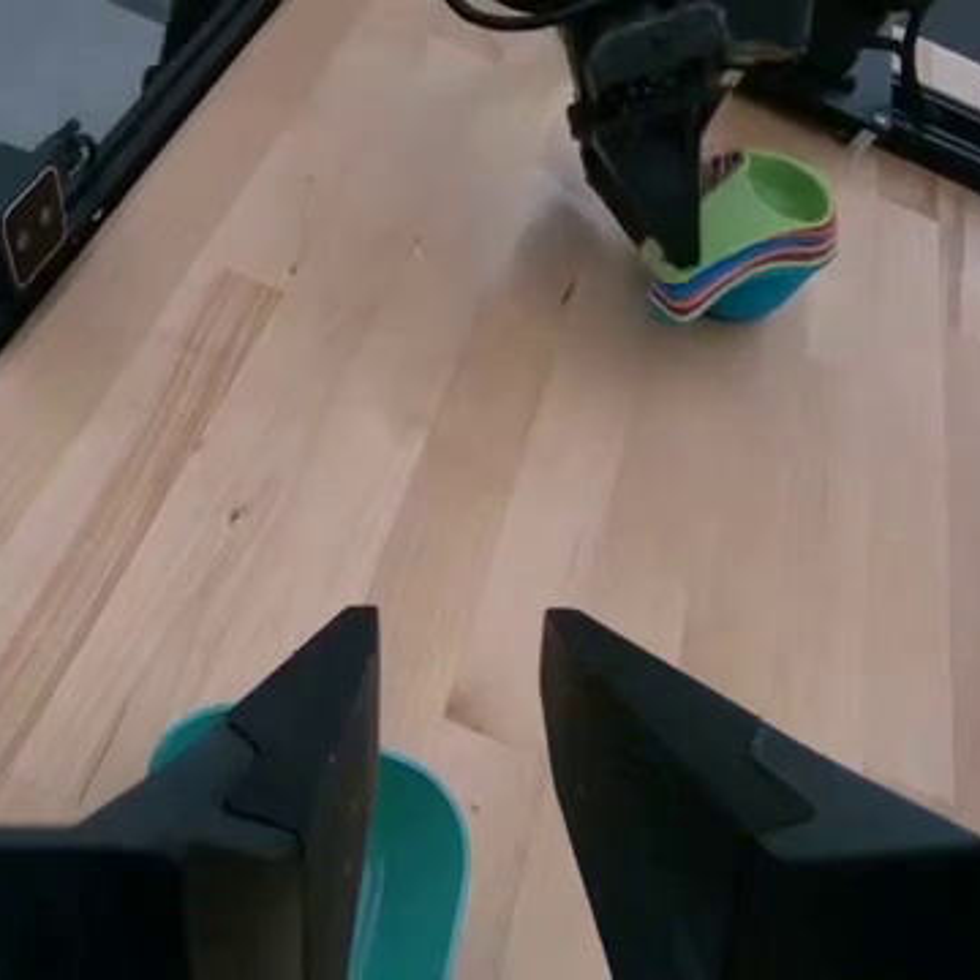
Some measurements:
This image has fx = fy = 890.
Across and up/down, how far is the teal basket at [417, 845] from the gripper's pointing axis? Move 2 mm to the right and 159 mm down.
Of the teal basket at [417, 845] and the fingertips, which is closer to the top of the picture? The fingertips are closer to the top edge than the teal basket at [417, 845].
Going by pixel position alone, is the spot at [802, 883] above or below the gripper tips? The spot at [802, 883] appears below the gripper tips in the photo.
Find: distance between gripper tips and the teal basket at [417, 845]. The gap is 209 mm.
